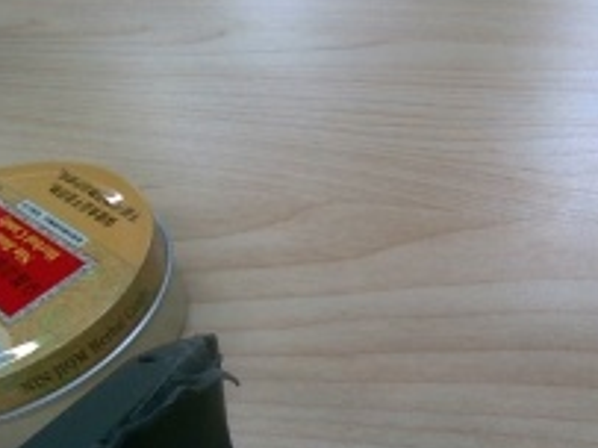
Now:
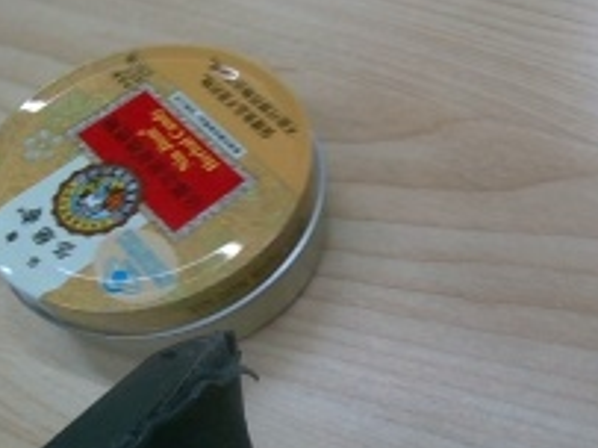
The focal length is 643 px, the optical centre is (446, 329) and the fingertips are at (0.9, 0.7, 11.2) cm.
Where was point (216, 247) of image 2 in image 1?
[52, 323]
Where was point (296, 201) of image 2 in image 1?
[134, 274]
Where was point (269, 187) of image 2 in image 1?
[109, 266]
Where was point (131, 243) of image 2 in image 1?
out of view
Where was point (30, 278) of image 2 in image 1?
out of view
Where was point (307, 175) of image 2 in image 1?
[147, 250]
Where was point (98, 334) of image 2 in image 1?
out of view
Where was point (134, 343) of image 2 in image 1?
out of view
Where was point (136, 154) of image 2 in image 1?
out of view
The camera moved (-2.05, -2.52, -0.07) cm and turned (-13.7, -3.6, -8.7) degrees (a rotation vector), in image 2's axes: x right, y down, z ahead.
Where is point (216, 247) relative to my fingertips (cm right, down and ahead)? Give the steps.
In image 1: (52, 323)
Lens distortion: small
Corrected for the turn = (52, 323) rotated by (13.7, 3.6, 8.7) degrees = (108, 112)
Parallax in y = 112 − 247 = -135 px
Pixels from centre = 112 − 329 = -217 px
Depth = (focal length × move down − pixels from centre × move ahead) ÷ parallax = (643 × (-2.52) − (-217) × (-0.07)) ÷ (-135) = (-1620.36 − 15.19) ÷ (-135) = -1635.55 ÷ (-135) = 12.1 cm
Right of the camera = (x − centre x) × depth ÷ focal length = (216 − 446) × 12.1 ÷ 643 = -4.3 cm
Down from the camera = (y − centre y) × depth ÷ focal length = (247 − 329) × 12.1 ÷ 643 = -1.5 cm
From the fingertips = (right, down, depth) − fingertips = (-4.3, -1.5, 12.1) − (0.9, 0.7, 11.2) = (-5.2, -2.2, 0.9) cm
Between the fingers? no
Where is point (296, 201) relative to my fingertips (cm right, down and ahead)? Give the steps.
In image 1: (134, 274)
Lens distortion: small
Corrected for the turn = (134, 274) rotated by (13.7, 3.6, 8.7) degrees = (190, 71)
Parallax in y = 71 − 201 = -130 px
Pixels from centre = 71 − 329 = -258 px
Depth = (focal length × move down − pixels from centre × move ahead) ÷ parallax = (643 × (-2.52) − (-258) × (-0.07)) ÷ (-130) = (-1620.36 − 18.06) ÷ (-130) = -1638.42 ÷ (-130) = 12.6 cm
Right of the camera = (x − centre x) × depth ÷ focal length = (296 − 446) × 12.6 ÷ 643 = -2.9 cm
Down from the camera = (y − centre y) × depth ÷ focal length = (201 − 329) × 12.6 ÷ 643 = -2.5 cm
From the fingertips = (right, down, depth) − fingertips = (-2.9, -2.5, 12.6) − (0.9, 0.7, 11.2) = (-3.8, -3.2, 1.4) cm
Between the fingers? no
